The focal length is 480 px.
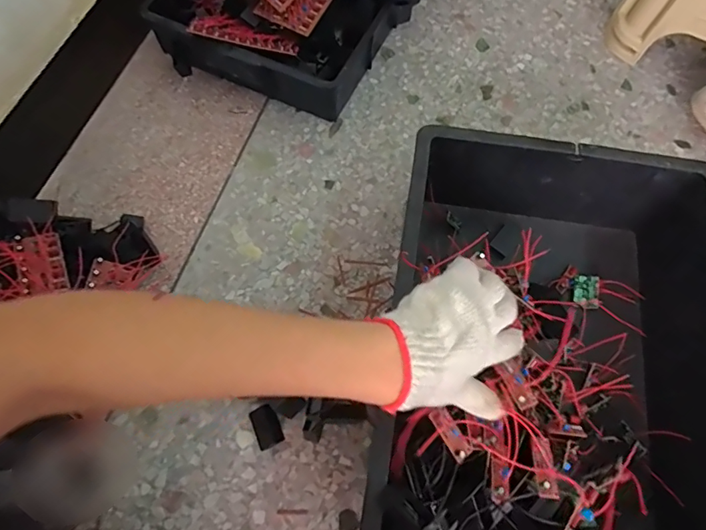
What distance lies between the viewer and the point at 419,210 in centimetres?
53.2

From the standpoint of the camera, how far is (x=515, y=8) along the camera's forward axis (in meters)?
0.884

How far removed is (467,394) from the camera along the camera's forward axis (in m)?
0.382

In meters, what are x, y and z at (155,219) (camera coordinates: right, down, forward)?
(-0.287, -0.068, 0.717)

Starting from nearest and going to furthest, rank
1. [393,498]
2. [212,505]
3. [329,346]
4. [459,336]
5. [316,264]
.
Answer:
[329,346] < [459,336] < [393,498] < [212,505] < [316,264]

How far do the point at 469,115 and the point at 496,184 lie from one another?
0.207 m

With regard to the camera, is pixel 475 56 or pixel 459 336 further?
pixel 475 56

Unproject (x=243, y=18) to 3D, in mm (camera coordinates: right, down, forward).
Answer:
(-171, -388, 750)

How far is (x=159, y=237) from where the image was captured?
28.09 inches

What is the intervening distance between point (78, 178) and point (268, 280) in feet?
1.118

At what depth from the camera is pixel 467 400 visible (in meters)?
0.382

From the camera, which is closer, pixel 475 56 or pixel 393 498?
pixel 393 498

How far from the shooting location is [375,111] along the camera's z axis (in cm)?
79.3

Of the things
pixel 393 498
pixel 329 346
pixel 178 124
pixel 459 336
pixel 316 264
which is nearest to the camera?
pixel 329 346

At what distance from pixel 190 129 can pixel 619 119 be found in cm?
71.7

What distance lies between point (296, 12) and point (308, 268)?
1.285ft

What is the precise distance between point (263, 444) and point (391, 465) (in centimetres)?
21.2

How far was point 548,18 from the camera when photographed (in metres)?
0.872

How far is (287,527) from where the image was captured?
1.897ft

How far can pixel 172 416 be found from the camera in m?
0.619

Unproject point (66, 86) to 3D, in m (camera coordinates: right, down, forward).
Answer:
(-0.419, -0.262, 0.716)

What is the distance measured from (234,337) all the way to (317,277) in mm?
403
